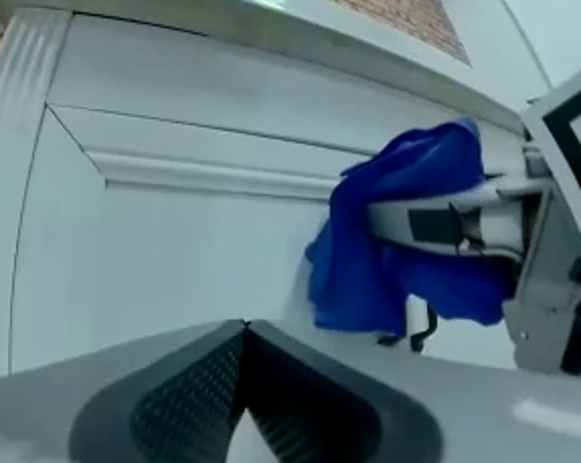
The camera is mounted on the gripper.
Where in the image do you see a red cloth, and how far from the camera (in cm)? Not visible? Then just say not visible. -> not visible
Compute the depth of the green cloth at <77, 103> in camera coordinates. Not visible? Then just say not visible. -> not visible
